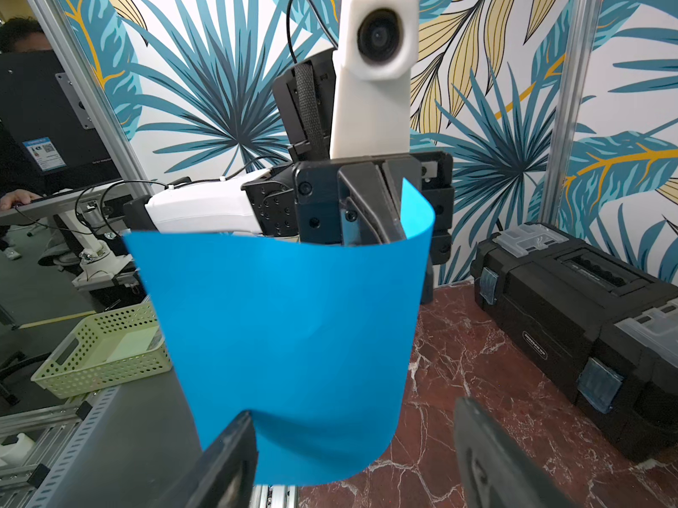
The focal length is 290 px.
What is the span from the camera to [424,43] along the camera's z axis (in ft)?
1.89

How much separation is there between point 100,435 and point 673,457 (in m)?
1.05

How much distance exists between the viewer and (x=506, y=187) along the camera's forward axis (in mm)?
744

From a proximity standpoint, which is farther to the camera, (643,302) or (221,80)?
(221,80)

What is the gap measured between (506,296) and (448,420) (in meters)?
0.26

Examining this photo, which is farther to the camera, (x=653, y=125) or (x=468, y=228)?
(x=468, y=228)

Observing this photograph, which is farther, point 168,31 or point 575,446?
point 168,31

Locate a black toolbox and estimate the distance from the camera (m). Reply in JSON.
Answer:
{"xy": [616, 342], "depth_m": 0.388}

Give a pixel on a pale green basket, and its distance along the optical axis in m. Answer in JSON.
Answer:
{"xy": [106, 351], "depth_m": 0.864}

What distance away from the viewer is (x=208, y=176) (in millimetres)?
697

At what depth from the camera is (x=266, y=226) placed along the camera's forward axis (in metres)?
0.31

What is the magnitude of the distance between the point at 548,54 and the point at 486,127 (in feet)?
0.59

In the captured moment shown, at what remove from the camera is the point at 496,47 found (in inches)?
22.98

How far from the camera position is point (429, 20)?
1.828 ft

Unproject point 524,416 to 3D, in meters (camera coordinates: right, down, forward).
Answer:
(0.336, 0.275, 0.499)

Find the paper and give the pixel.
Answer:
[285, 329]

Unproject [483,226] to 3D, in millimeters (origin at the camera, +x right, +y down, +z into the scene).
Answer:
(419, -75, 801)

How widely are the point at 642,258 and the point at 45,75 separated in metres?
1.34

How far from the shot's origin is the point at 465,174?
720mm

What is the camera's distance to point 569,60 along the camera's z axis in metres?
0.59
